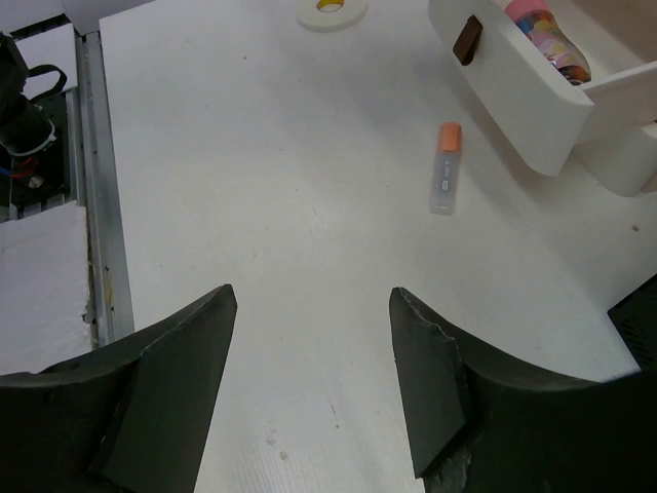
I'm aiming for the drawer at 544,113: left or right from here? Right.
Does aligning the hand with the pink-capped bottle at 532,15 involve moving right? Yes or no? Yes.
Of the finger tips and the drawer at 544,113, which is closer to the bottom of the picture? The finger tips.
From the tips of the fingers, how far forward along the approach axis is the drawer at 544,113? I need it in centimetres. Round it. 19 centimetres.
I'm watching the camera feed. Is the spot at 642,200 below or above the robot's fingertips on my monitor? Above.
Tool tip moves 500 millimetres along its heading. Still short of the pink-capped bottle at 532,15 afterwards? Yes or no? No.
